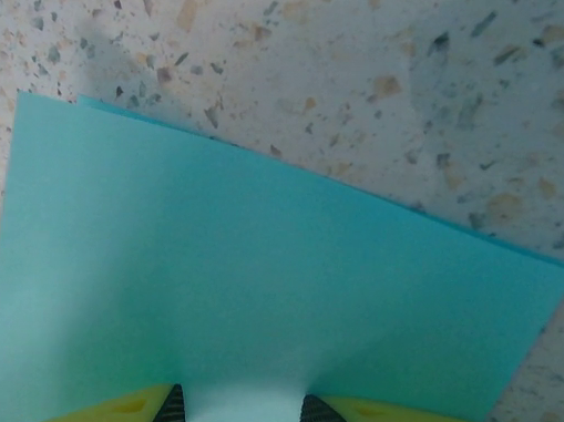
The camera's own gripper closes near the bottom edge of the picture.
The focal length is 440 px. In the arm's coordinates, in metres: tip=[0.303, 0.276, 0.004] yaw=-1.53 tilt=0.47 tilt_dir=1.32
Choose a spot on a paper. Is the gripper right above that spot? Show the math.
Paper: pixel (164, 255)
Where the gripper would land: (256, 399)
Error right in the picture ≈ -0.021 m
Error up in the picture ≈ 0.031 m
Picture right, in the arm's axes = (cos(yaw), sin(yaw)) = (cos(-1.53), sin(-1.53)) = (0.041, -0.999)
Picture up, in the arm's axes = (-sin(yaw), cos(yaw)) = (0.999, 0.041)
Move = error right · picture right + error up · picture up = -0.021 · (0.041, -0.999) + 0.031 · (0.999, 0.041) = (0.030, 0.022) m
New position = tip + move = (0.303, 0.276) + (0.030, 0.022) = (0.333, 0.298) m
Distance to move = √(0.030² + 0.022²) = 0.037 m
Lined up (within 0.02 m)? 0.037 ≥ 0.02, so no
